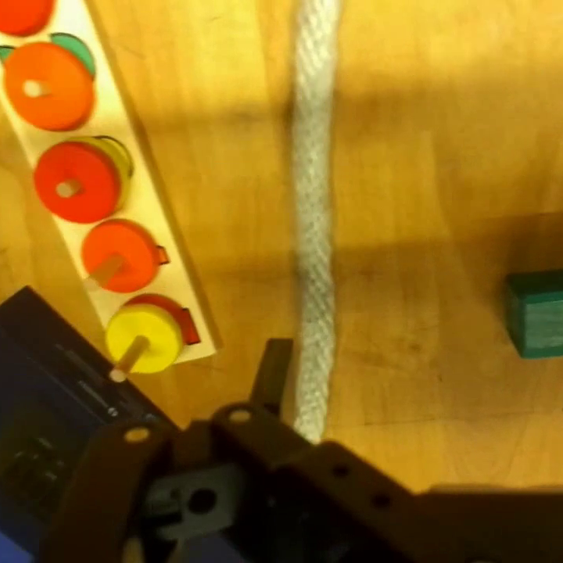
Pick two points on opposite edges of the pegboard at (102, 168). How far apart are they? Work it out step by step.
True span ≈ 5.0 cm
Endpoints: (38, 196), (144, 151)
Span in the image = sqrt((144 - 38)^2 + (196 - 151)^2) = 115 px
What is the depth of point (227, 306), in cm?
30.8
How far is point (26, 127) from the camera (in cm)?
26.3
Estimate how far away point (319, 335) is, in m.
0.298
